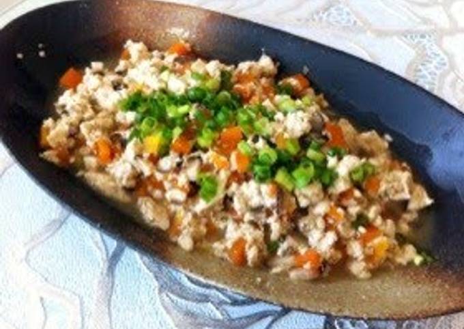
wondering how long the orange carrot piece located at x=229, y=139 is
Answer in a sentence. The physical length of the orange carrot piece located at x=229, y=139 comes to roughly 0.013 m.
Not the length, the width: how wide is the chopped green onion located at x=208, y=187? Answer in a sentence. The real-world width of the chopped green onion located at x=208, y=187 is close to 0.007 m.
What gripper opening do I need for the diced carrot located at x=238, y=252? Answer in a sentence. From the image, the width of the diced carrot located at x=238, y=252 is estimated at 0.007 m.
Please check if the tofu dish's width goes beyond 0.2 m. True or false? False
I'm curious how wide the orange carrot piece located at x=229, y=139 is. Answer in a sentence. Side to side, the width of the orange carrot piece located at x=229, y=139 is about 0.008 m.
